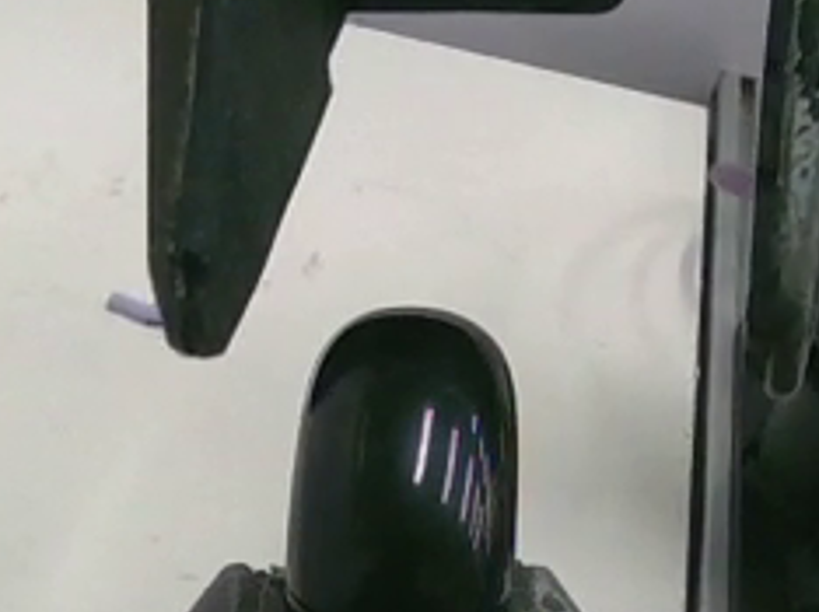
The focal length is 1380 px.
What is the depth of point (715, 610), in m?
0.487
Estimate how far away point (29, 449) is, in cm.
48.9
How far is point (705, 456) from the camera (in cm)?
53.8
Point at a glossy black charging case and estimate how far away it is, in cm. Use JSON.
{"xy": [400, 564], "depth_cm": 11.6}
